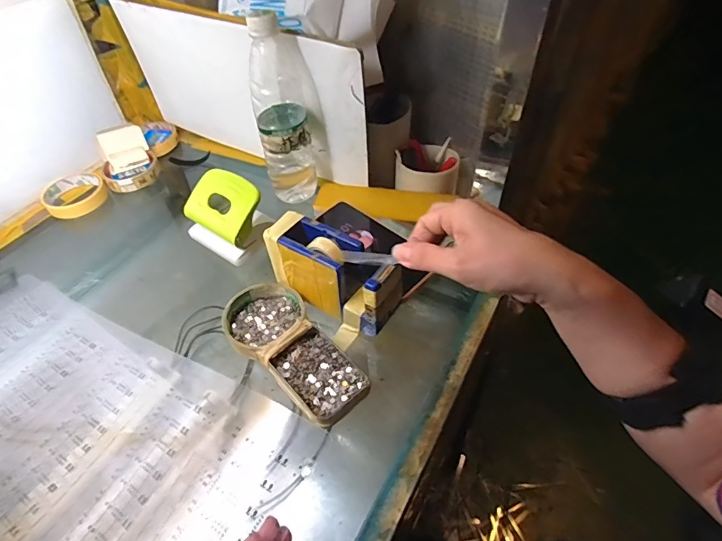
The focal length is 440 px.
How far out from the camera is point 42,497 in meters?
0.34

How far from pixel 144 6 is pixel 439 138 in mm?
443

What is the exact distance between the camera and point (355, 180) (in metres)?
0.60

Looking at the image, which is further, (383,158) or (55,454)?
(383,158)

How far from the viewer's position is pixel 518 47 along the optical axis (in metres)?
0.42

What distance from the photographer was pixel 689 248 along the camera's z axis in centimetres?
175.4

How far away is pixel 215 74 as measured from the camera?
0.61 m

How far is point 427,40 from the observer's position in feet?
1.82

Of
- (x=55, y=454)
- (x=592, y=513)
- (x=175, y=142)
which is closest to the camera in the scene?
(x=55, y=454)

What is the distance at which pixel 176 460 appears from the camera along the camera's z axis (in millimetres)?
324

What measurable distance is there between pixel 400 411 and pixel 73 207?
546 millimetres

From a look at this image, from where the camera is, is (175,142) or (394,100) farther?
(175,142)

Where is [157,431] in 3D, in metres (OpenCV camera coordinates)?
(-0.169, 0.133, 0.349)

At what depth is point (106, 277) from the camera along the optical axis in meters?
0.75

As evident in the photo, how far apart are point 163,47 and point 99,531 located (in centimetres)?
61.2

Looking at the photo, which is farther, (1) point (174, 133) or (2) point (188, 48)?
(1) point (174, 133)

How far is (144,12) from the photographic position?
1.905ft

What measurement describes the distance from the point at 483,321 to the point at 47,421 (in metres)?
0.43

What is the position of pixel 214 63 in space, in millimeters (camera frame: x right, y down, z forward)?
(-206, -289, 595)

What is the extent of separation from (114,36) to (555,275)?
2.368 ft

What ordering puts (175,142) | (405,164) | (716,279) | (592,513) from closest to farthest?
(405,164)
(175,142)
(592,513)
(716,279)

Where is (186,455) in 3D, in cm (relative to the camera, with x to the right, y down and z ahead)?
(-13.3, 14.0, 32.3)

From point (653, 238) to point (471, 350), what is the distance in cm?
180.7
